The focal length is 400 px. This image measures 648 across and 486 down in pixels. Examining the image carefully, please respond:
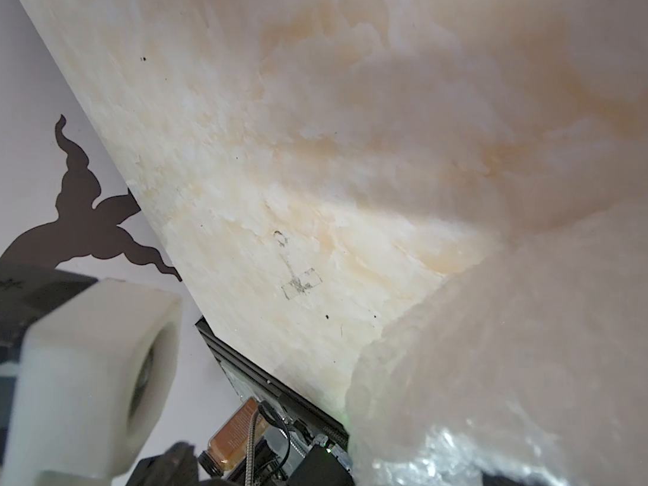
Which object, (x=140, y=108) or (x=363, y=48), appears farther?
(x=140, y=108)

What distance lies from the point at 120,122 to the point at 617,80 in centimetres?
39.5

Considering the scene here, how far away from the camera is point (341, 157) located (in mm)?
192

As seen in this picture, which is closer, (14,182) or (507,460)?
(507,460)

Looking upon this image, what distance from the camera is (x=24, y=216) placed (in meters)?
0.472

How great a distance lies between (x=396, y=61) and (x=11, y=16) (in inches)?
19.15

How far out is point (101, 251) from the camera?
0.531m

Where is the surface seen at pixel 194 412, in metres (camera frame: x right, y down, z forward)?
(-0.205, 0.252, 0.652)

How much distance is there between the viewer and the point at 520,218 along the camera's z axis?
0.143 m

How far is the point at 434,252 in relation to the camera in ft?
0.597

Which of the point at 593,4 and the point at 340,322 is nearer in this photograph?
the point at 593,4

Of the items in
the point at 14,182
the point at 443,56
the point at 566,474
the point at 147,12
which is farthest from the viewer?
the point at 14,182

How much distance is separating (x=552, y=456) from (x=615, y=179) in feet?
0.259

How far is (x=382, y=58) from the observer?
0.147 meters

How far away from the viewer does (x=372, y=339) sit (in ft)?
0.874

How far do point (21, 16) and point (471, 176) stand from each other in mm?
519

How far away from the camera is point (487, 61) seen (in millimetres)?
122

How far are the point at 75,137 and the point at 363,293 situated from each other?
43.2 centimetres

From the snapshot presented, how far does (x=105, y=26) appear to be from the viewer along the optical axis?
296 mm

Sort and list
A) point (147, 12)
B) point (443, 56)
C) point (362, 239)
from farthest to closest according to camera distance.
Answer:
point (147, 12), point (362, 239), point (443, 56)

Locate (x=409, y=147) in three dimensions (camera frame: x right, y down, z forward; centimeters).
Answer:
(3.5, -3.6, 16.0)

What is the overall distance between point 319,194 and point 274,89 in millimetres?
56

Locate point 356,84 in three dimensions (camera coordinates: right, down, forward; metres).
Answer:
(0.013, -0.061, 0.162)
